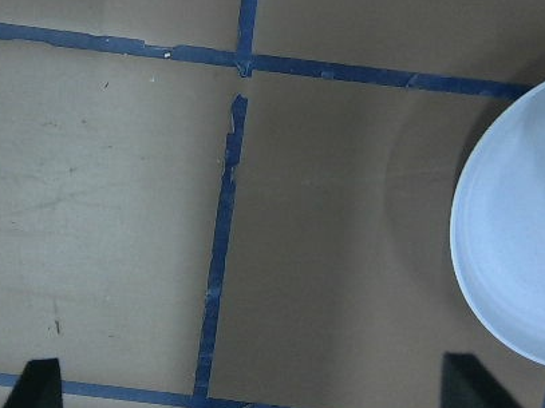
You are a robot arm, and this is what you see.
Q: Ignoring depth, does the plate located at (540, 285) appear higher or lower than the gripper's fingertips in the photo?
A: Higher
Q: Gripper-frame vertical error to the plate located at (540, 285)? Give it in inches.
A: 2.3 inches down
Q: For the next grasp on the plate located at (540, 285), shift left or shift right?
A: Right
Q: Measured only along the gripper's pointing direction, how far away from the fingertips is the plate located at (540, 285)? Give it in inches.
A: 9.6 inches
